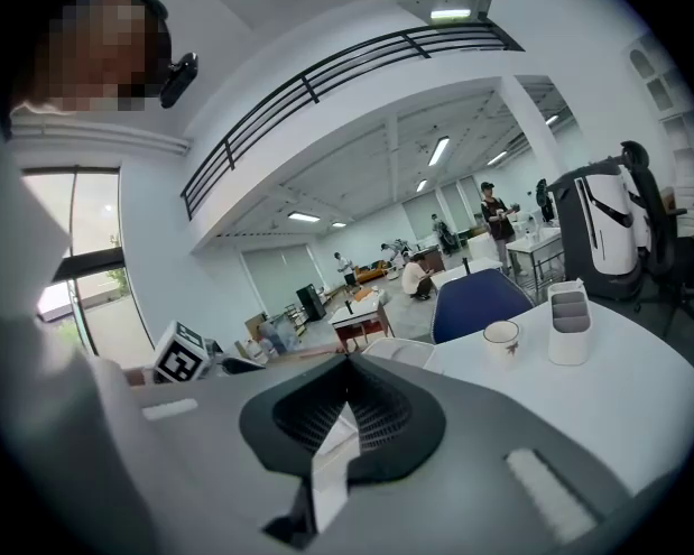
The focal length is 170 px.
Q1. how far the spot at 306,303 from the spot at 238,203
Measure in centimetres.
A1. 316.3 centimetres.

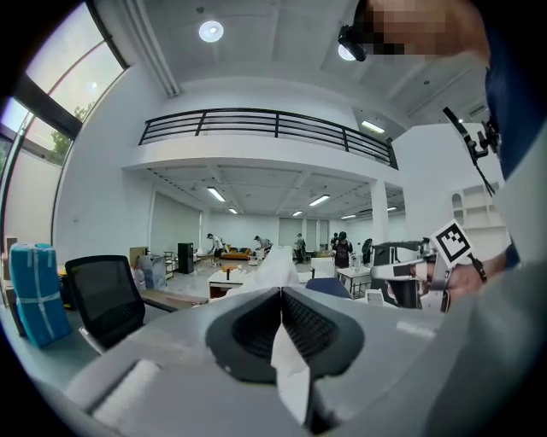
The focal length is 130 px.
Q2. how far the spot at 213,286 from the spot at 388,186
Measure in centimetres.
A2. 395.5 centimetres.

